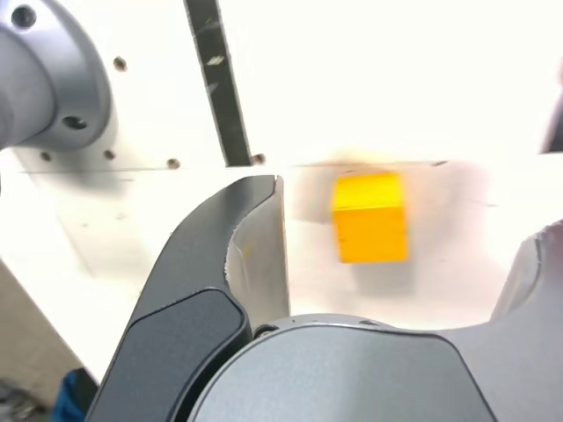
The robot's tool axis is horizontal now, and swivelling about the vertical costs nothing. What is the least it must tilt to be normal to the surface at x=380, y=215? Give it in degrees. 88
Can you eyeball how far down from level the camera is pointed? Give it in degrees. 53
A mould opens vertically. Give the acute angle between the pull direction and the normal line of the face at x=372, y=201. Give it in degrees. 89
